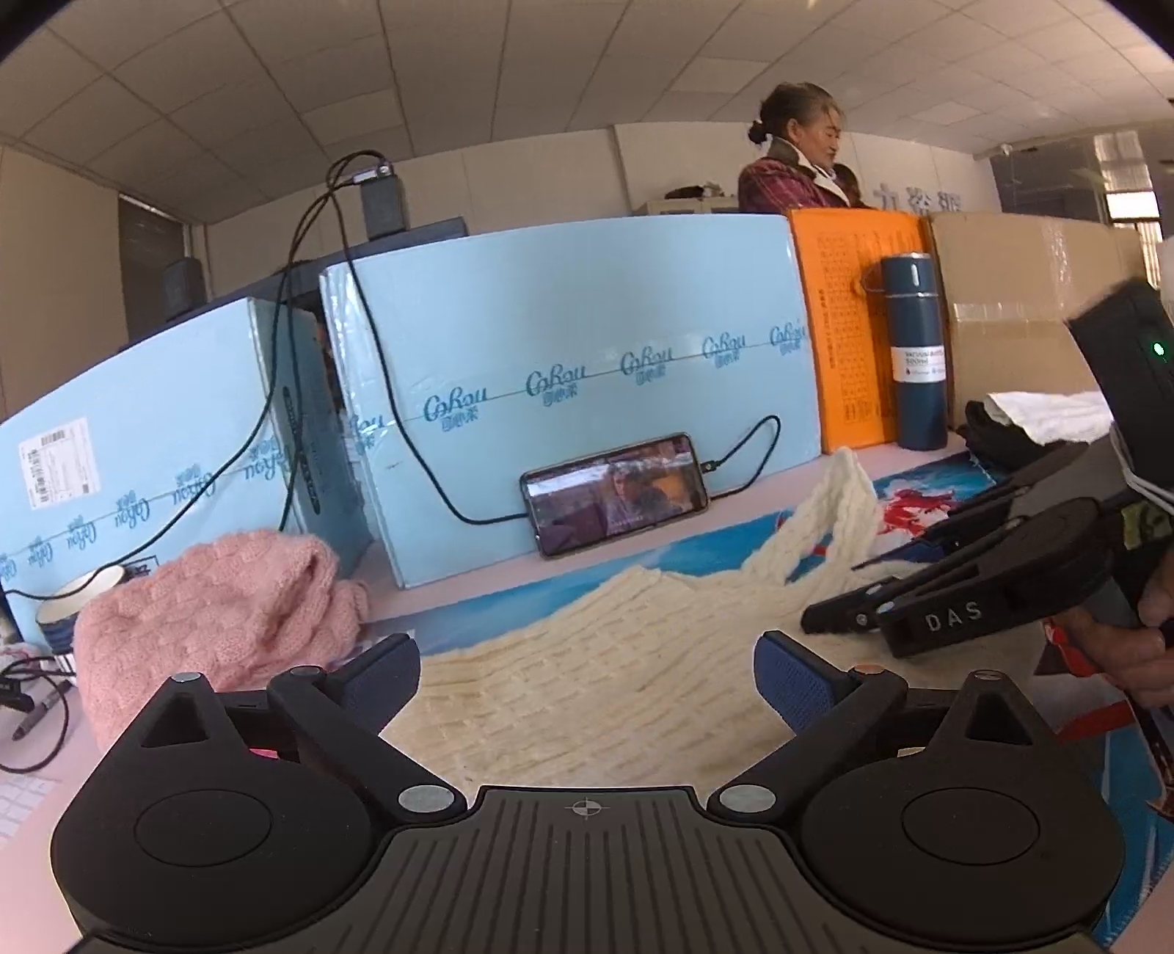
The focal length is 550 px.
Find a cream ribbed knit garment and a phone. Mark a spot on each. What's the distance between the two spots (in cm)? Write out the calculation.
Cream ribbed knit garment: at (629, 687), depth ≈ 24.7 cm
Phone: at (588, 501), depth ≈ 47.2 cm
Gap in the image plane ≈ 9.1 cm
Depth gap = 47.2 - 24.7 = 22.5 cm
Distance = √(gap in the image plane² + depth gap²) = √(9.1² + 22.5²) = 24.3 cm
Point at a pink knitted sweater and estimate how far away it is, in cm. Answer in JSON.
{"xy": [246, 607], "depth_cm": 27.9}
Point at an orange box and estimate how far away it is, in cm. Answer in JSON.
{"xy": [841, 246], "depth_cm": 53.8}
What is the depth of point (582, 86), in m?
2.86
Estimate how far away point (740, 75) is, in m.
2.83
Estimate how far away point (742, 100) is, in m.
3.28
